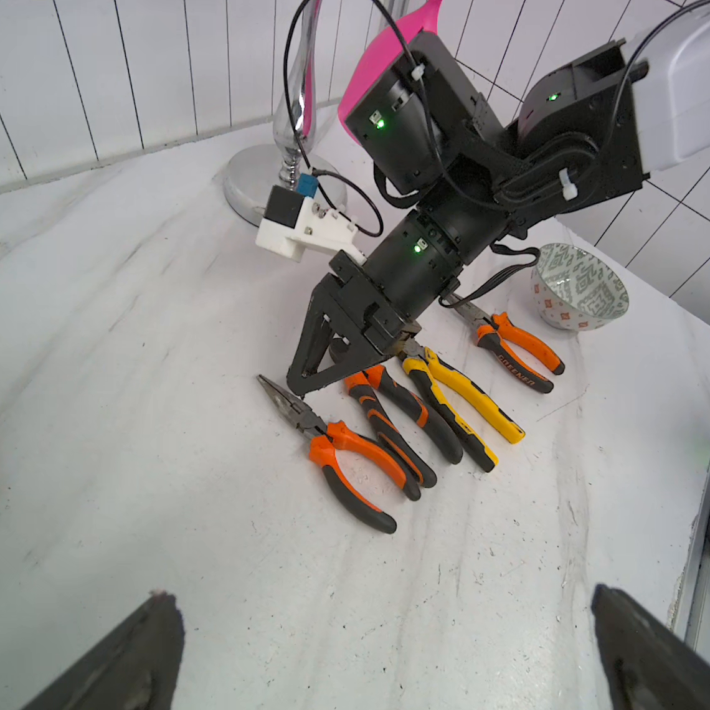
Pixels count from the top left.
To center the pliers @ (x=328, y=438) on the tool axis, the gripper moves 0.038 meters to the left and 0.112 meters down.
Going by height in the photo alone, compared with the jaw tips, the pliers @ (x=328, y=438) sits higher.
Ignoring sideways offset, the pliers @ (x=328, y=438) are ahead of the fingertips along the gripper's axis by 0.219 meters.
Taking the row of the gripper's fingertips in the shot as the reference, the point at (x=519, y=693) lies below it.
